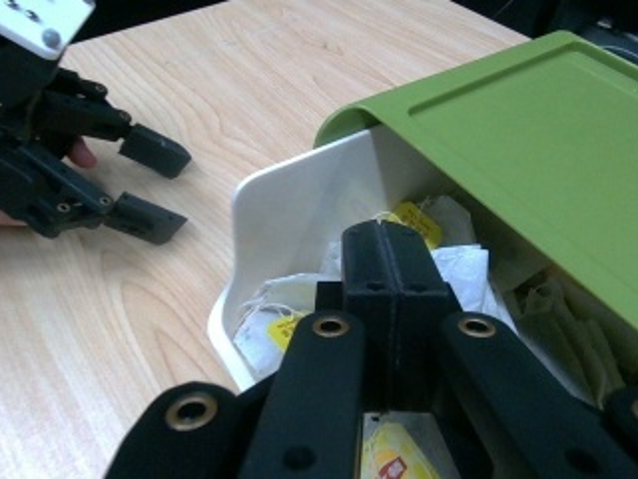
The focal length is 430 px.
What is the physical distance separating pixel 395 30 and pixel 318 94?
0.516 ft

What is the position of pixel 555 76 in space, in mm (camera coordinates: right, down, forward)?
(98, -67, 175)

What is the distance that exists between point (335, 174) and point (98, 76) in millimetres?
320

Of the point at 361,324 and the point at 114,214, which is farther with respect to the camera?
the point at 114,214

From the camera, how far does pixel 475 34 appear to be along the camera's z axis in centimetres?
47.3

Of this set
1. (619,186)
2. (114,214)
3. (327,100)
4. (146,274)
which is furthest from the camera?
(327,100)

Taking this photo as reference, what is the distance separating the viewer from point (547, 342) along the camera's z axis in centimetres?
17.3

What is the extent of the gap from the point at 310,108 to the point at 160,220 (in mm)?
177

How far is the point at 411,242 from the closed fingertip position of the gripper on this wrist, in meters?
0.013

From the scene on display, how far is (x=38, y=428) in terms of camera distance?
200mm

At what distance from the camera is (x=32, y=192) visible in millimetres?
203

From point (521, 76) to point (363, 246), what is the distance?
0.117 meters

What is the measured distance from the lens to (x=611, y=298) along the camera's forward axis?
3.99 inches

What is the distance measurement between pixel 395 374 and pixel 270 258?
0.314ft

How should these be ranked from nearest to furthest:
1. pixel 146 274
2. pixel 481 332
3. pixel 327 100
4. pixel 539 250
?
pixel 481 332 → pixel 539 250 → pixel 146 274 → pixel 327 100

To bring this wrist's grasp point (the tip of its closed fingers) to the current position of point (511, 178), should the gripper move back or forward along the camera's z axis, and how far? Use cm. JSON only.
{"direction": "forward", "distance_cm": 2.0}

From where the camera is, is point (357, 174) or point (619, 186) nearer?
point (619, 186)

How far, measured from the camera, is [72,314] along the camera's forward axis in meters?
0.237

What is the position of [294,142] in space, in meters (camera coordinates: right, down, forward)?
(-0.019, -0.075, 0.338)

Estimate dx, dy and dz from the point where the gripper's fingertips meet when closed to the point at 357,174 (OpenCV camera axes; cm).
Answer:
(0.3, -3.2, 5.8)

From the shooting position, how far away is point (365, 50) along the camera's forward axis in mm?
437

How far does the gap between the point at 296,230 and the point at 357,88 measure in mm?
260

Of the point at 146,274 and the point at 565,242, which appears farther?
the point at 146,274

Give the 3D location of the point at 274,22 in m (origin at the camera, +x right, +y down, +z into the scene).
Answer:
(-0.048, -0.233, 0.466)

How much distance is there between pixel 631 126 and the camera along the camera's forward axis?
0.156 m

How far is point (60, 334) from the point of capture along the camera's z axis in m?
0.229

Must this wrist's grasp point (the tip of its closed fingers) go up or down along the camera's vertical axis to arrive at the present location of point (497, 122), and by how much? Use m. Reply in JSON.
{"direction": "up", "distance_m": 0.048}
